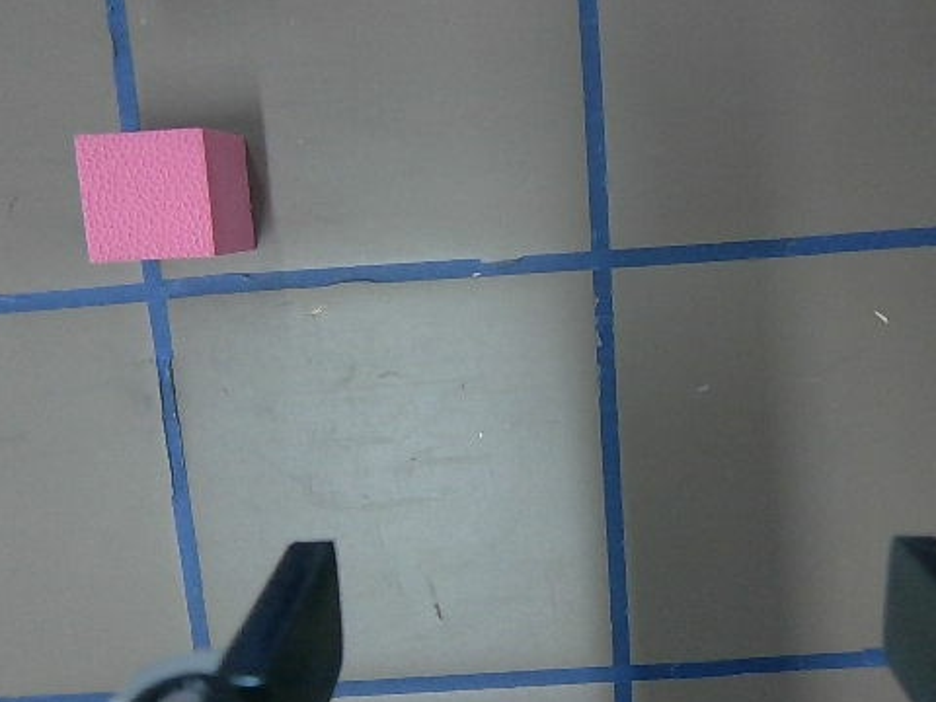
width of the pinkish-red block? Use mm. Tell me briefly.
Approximately 80 mm.
